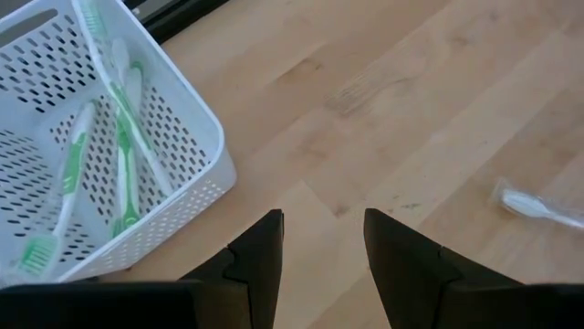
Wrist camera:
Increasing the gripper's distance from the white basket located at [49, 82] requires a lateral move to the right.
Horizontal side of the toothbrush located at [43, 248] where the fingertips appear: right
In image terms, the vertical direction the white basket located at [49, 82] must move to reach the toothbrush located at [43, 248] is down.
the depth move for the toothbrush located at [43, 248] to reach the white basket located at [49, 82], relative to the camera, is farther
